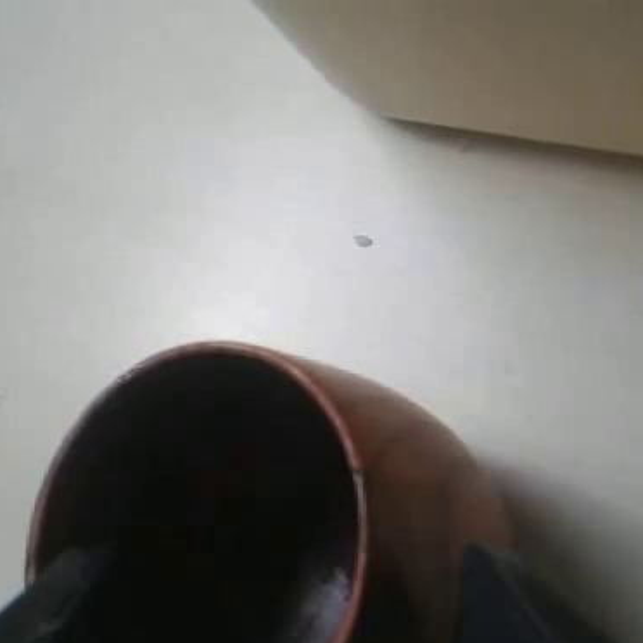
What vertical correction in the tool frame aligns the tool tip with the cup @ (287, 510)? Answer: Down: 0.023 meters.
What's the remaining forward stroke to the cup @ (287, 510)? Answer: Approx. 0.068 meters.
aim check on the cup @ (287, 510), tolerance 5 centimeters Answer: Yep
